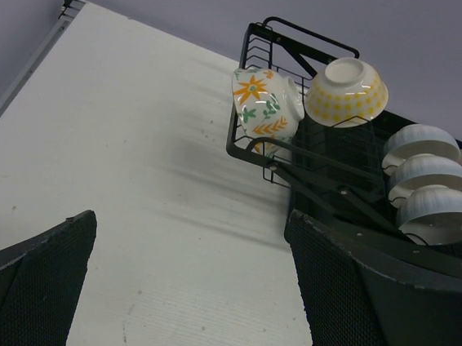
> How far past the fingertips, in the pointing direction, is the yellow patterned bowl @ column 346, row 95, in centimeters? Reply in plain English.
Depth-wise, along the approach, the yellow patterned bowl @ column 346, row 95 lies in front of the fingers by 30.0 centimeters.
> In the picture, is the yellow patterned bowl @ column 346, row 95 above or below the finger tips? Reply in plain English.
In the picture, the yellow patterned bowl @ column 346, row 95 is above the finger tips.
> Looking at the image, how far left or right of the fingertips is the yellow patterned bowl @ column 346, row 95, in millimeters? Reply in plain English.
For the fingers to line up with the yellow patterned bowl @ column 346, row 95, the hand should shift 206 millimeters to the right.
